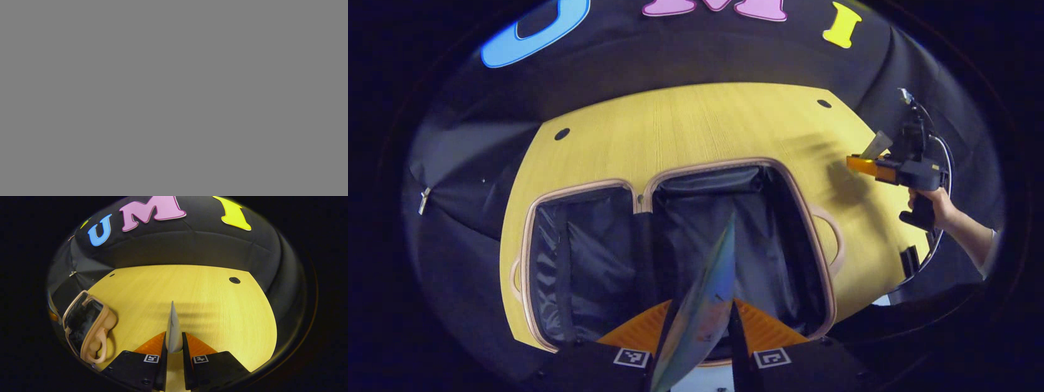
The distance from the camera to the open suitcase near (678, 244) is 27.0 cm.
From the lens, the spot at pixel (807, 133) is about 43.3 cm away.
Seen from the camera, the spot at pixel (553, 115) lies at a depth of 48.1 cm.
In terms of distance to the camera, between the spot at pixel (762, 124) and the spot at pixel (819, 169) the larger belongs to the spot at pixel (762, 124).
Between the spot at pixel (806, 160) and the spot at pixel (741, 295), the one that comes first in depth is the spot at pixel (741, 295).
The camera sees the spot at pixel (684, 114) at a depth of 45.1 cm.
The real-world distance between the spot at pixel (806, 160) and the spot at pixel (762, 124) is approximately 14.4 cm.
